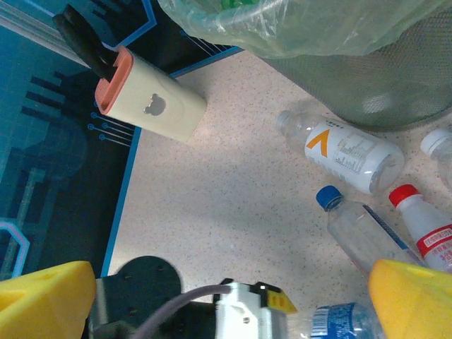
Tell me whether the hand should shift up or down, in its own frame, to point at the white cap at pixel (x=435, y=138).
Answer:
down
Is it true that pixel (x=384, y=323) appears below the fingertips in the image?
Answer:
yes
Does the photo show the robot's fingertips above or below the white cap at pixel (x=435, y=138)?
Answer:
below
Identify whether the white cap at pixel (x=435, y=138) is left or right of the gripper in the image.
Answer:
right
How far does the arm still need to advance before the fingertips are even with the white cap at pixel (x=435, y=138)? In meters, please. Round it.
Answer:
0.22
